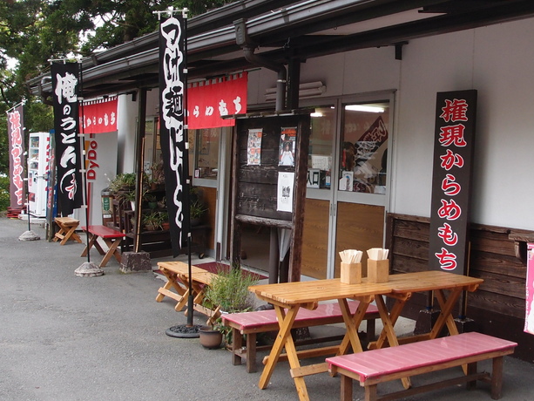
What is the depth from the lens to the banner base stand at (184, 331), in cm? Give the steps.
Edge pixels: (165, 331), (199, 331)
Physical size across the view ≈ 33.4 cm
Apparent size = 199 - 165 = 34 px
Focal length ≈ 660 px
Depth = focal length × physical size / apparent size = 660 × 33.4 / 34 = 648.4 cm
